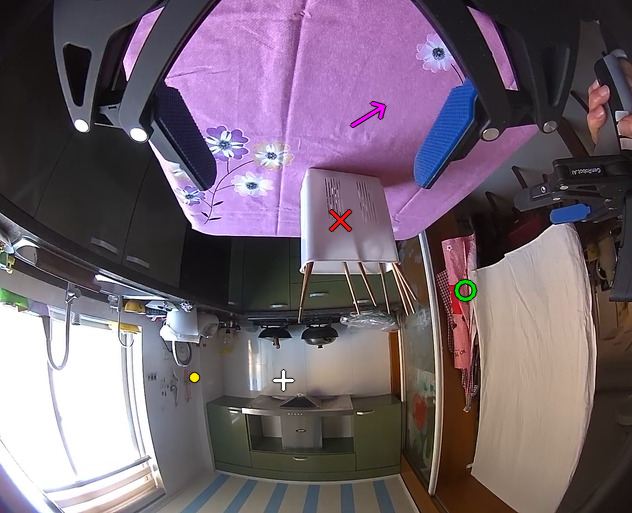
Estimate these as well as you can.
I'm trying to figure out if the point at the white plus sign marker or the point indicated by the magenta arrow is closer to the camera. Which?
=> The point indicated by the magenta arrow.
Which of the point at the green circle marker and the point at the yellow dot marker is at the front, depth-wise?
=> The point at the green circle marker.
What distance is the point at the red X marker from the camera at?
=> 35 centimeters.
